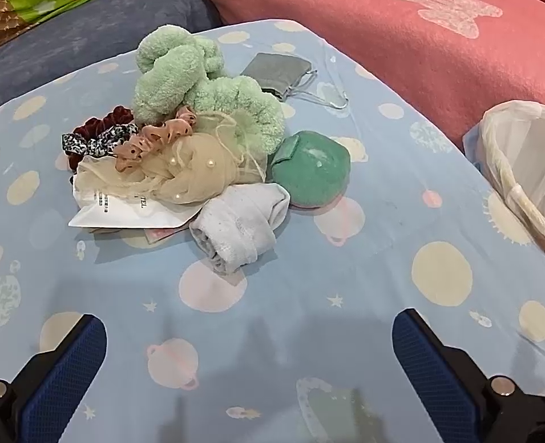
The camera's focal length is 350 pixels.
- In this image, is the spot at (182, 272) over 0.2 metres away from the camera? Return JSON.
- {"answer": true}
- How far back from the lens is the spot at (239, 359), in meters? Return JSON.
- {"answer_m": 0.214}
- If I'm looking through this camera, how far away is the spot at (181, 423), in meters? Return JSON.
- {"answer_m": 0.188}
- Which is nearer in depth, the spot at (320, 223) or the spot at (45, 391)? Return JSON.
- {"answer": "spot at (45, 391)"}
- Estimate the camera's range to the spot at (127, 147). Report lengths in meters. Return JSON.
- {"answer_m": 0.222}
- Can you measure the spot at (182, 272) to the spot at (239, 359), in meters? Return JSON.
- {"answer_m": 0.080}
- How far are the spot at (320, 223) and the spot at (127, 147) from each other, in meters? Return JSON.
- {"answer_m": 0.156}
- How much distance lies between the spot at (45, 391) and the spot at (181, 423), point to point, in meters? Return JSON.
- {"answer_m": 0.149}
